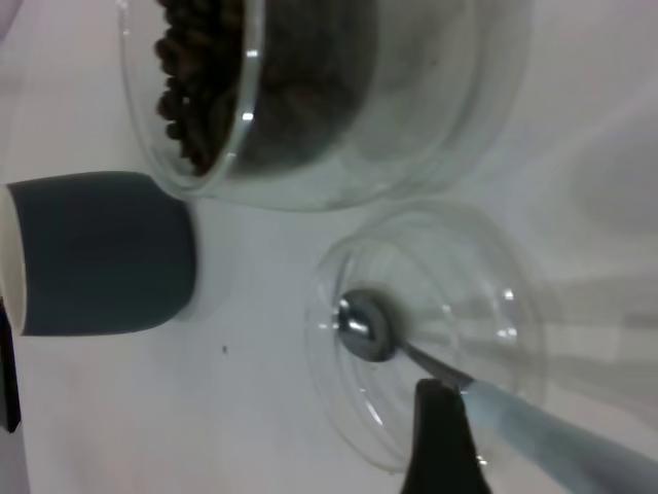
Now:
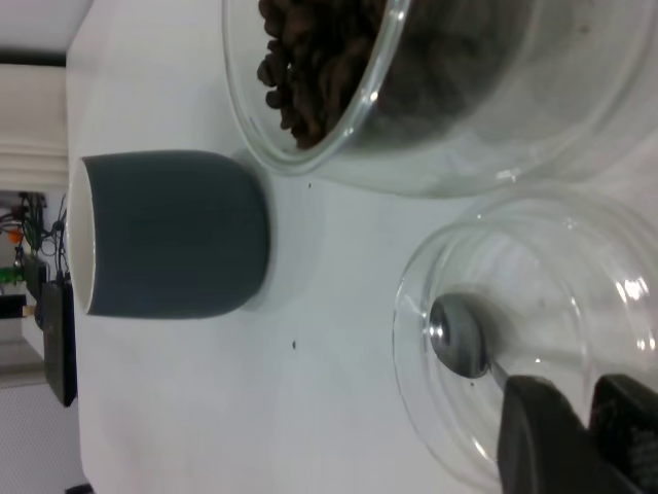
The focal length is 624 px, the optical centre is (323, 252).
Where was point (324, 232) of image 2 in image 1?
[244, 243]
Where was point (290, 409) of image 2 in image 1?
[224, 411]
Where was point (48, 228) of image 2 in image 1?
out of view
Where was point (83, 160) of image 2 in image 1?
[8, 186]
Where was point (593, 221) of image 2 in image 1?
[457, 224]
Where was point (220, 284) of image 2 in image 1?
[150, 298]
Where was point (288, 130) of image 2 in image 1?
[187, 158]
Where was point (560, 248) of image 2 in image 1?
[434, 248]
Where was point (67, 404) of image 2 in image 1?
[11, 430]
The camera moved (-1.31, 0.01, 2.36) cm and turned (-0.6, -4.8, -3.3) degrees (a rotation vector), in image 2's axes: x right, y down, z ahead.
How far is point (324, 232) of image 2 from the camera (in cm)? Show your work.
In image 1: (244, 243)
Lens distortion: small
Corrected for the turn = (244, 243) rotated by (0.6, 4.8, 3.3) degrees = (297, 234)
Shift in x = 297 - 324 = -27 px
Pixels from centre = 297 - 323 = -26 px
Depth = (focal length × move right - pixels from centre × move ahead) / shift = (624 × (-1.31) - (-26) × 2.36) / (-27) = (-817.44 - (-61.36)) / (-27) = -756.08 / (-27) = 28.0 cm
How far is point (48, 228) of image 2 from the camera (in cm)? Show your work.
In image 1: out of view, so can't triangulate
Estimated depth ≈ 159.6 cm
